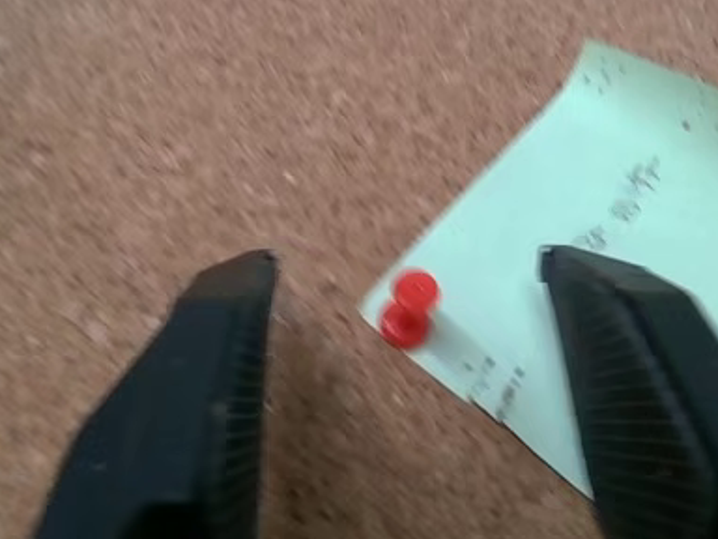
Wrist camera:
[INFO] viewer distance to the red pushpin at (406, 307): 4.2 in
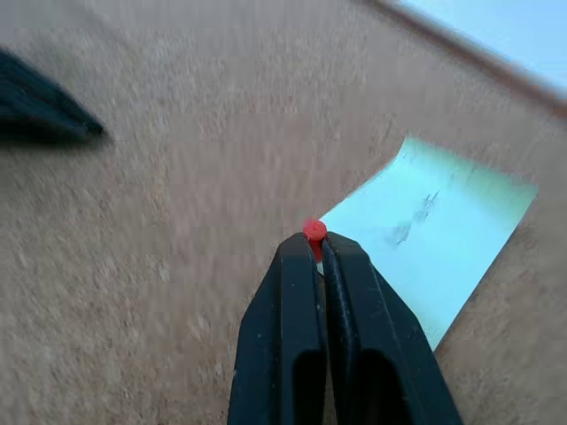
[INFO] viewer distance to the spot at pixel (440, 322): 4.2 in
